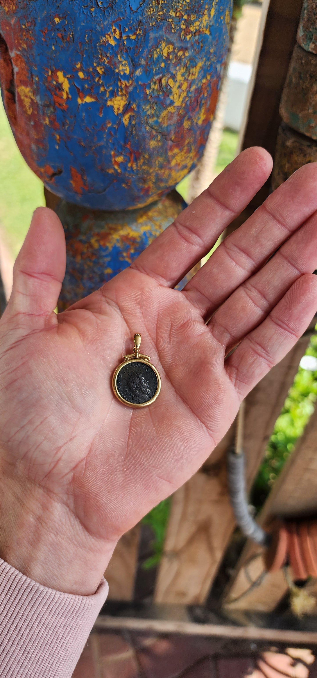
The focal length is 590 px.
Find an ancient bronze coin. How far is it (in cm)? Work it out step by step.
Position in the image: (136, 379)
Edges: (135, 334), (137, 407)
Span in pixels = √((137 − 135)² + (407 − 334)²) = 73 px
True span ≈ 2.8 cm
Depth = focal length × true span ÷ span in pixels = 590 × 2.8 ÷ 73 = 22.6 cm
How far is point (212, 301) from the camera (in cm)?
23.7
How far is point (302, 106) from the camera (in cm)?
20.6
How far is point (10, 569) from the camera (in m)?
0.212
